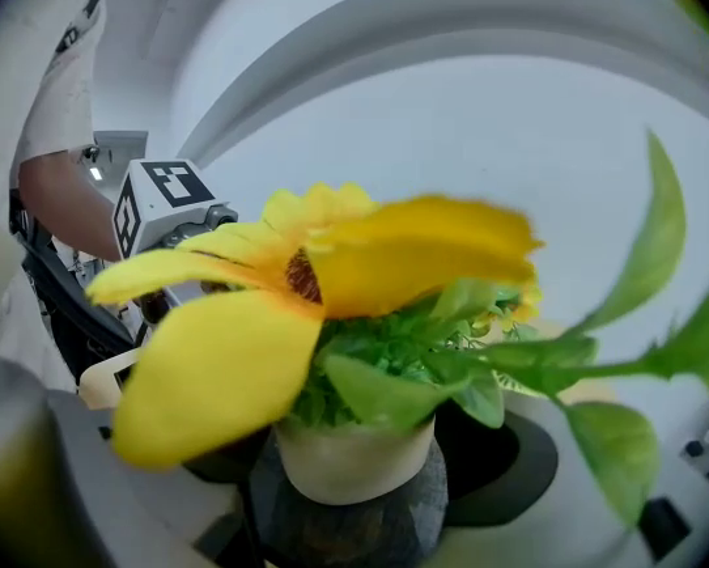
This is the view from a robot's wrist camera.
[request] Is the separation between the surface at (230, 131) and the camera under 0.4 m?
[reply] no
[request] How far into the scene is the surface at (393, 132), counting from the camera? (in m)
[reply] 0.417
[request] Range to the surface at (208, 152)? (in m)
[reply] 0.954
